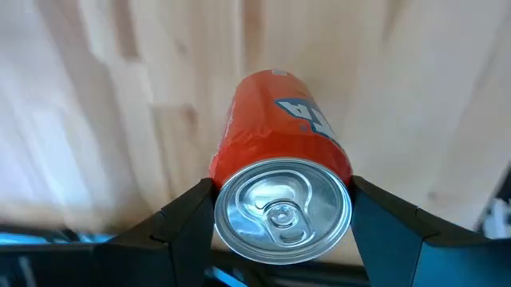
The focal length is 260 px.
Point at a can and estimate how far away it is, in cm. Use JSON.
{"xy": [281, 167], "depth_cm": 9.5}
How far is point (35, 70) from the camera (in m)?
0.238
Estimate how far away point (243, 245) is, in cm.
10.8
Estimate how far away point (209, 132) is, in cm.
24.5
